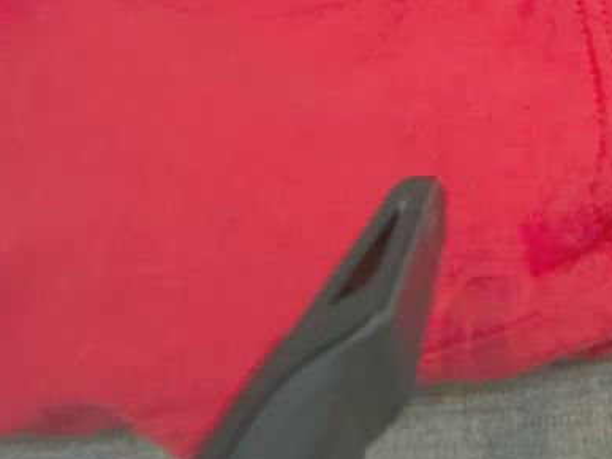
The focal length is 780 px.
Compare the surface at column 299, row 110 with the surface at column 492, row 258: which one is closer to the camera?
the surface at column 492, row 258
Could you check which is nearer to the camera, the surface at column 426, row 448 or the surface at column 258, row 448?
the surface at column 258, row 448
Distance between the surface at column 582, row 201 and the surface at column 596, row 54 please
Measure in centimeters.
3.9 centimetres
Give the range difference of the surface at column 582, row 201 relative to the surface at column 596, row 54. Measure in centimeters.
-2.1 centimetres
